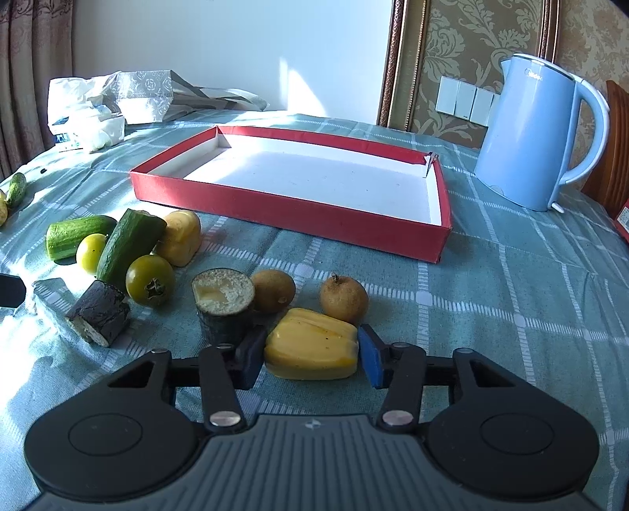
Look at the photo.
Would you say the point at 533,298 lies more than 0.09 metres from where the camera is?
yes
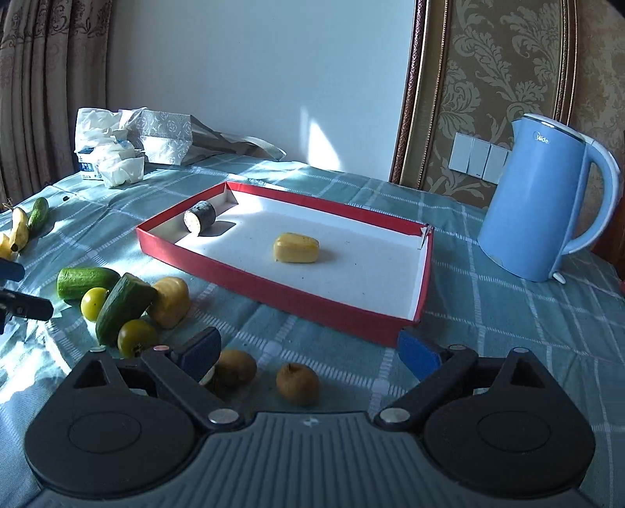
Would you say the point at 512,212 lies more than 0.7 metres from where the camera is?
no
